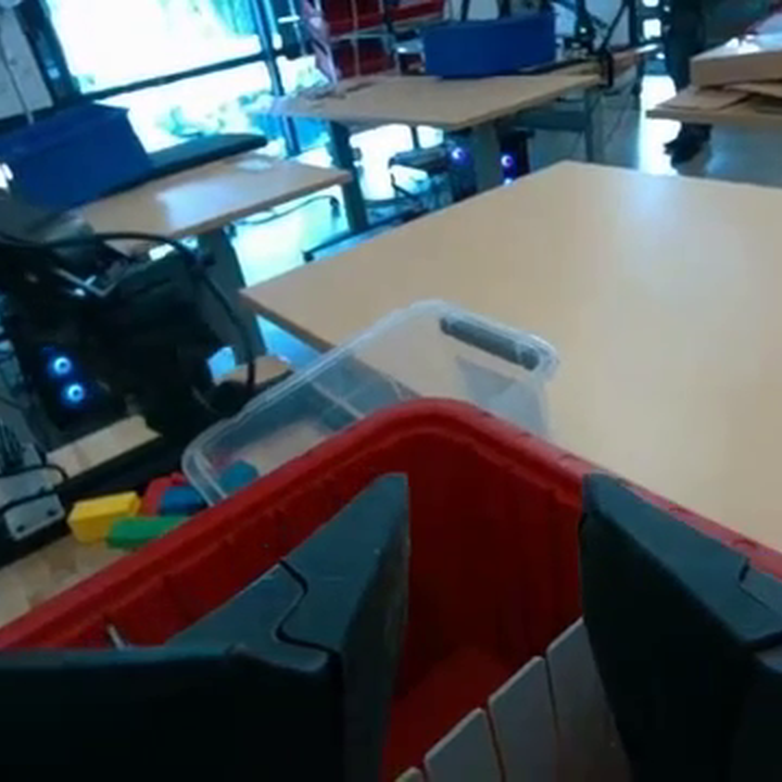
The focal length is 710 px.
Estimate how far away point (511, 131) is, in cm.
321.0
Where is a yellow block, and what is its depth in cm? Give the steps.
Pixel: (98, 511)
Edges: (71, 525), (137, 511)
Size in the image = sqrt((137 - 71)^2 + (525 - 511)^2) = 67 px
Actual size ≈ 6.4 cm
Distance = focal length * actual size / size in the image = 710 * 6.4 / 67 = 67.8 cm
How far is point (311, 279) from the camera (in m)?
1.092
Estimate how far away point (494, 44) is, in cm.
300.0
